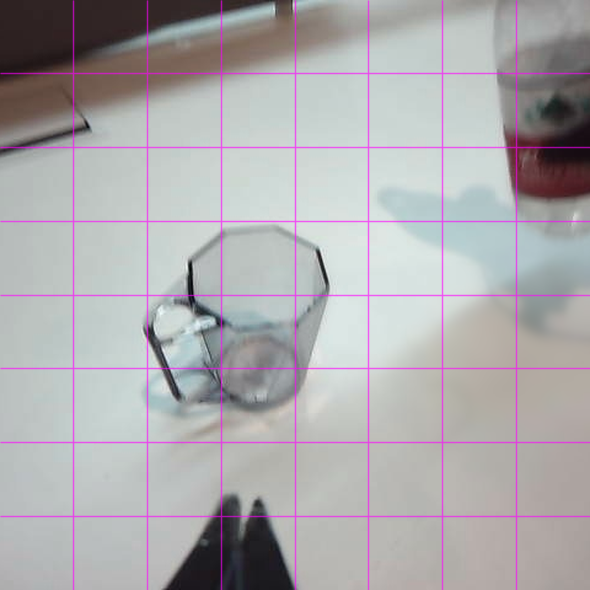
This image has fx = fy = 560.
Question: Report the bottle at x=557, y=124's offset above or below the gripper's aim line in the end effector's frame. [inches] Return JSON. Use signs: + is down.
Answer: {"down_in": -0.3}

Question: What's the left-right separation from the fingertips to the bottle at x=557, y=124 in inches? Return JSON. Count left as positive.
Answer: {"left_in": -6.2}

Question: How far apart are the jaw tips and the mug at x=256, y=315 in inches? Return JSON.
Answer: {"estimate_in": 11.7}

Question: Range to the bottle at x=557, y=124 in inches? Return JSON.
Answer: {"estimate_in": 13.0}

